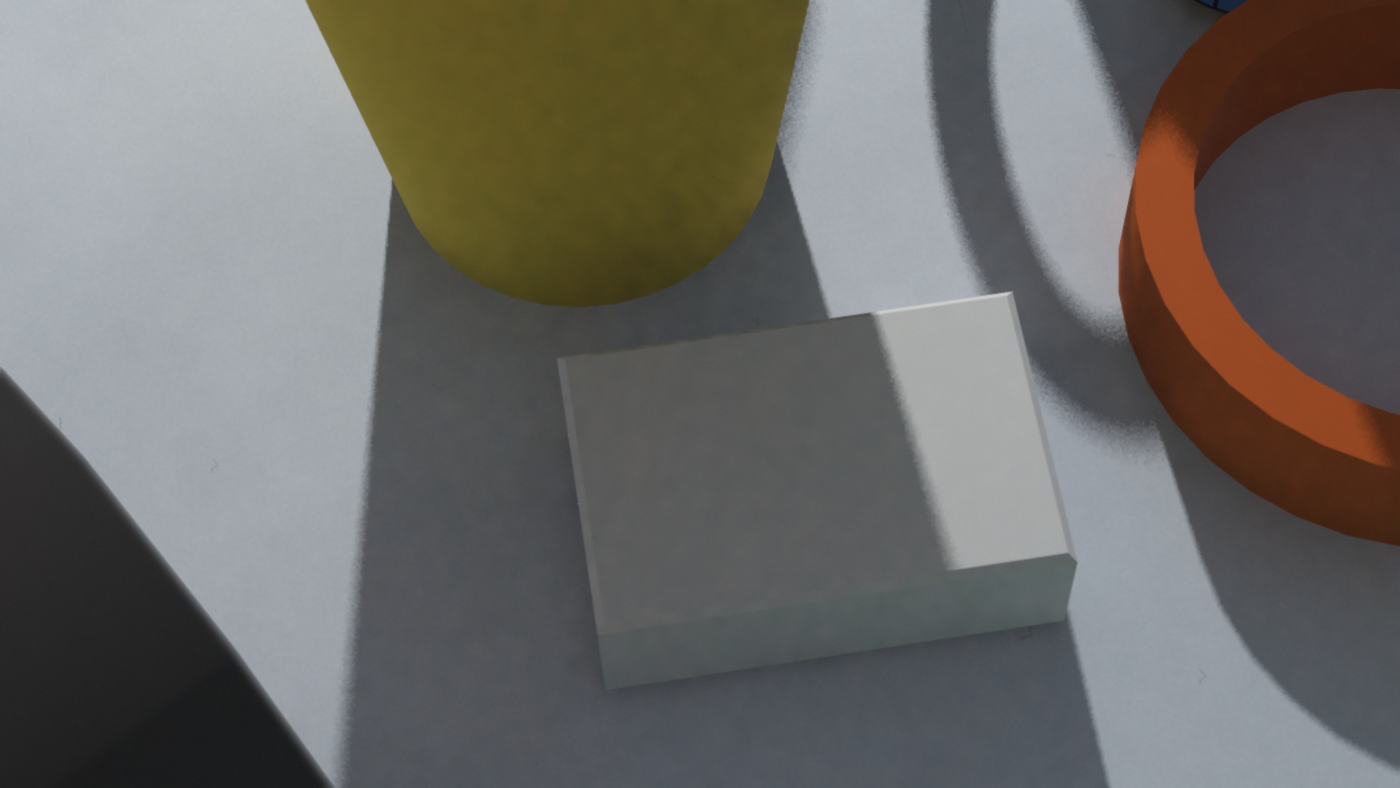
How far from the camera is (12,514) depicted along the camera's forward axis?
210 millimetres

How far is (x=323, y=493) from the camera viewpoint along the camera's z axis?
16.86 inches

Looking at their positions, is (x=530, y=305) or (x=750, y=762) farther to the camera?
(x=530, y=305)

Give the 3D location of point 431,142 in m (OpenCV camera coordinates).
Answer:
(-0.039, -0.036, 0.398)

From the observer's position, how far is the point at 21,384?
0.439 meters

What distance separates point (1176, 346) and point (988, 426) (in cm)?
3.4

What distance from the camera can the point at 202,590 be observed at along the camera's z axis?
421 millimetres

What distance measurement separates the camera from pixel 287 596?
1.378 feet

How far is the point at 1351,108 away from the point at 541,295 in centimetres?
13.9

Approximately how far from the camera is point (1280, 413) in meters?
0.404

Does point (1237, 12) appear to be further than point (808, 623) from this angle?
Yes

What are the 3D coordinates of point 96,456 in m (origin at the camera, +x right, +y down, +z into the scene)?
(-0.095, 0.010, 0.432)

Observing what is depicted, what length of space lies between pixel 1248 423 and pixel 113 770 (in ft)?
0.801

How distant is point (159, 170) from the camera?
458 mm

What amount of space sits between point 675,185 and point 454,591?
7.1cm

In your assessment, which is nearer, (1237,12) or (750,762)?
(750,762)

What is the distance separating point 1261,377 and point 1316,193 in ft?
0.183

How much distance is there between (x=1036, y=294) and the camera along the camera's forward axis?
44.2cm

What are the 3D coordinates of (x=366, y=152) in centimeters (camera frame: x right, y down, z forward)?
(-5.6, -4.0, 45.8)

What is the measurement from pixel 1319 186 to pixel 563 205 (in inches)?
5.10

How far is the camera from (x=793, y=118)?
0.459 m
